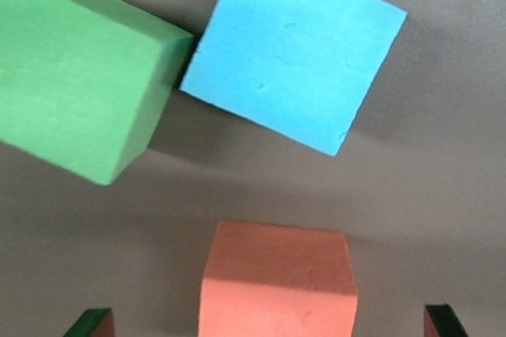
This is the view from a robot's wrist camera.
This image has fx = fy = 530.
<question>Estimate the straight-line distance from the gripper tips to the orange block located at (279, 290).</question>
<answer>0.043 m.</answer>
<question>For this image, determine the depth of the dimpled blue block located at (294, 45).</question>
<answer>0.185 m.</answer>
<question>What move in the gripper's own frame would carry the fingertips to the green block located at (74, 75)?</question>
<answer>0.071 m to the left, then 0.073 m up, then 0.032 m forward.</answer>
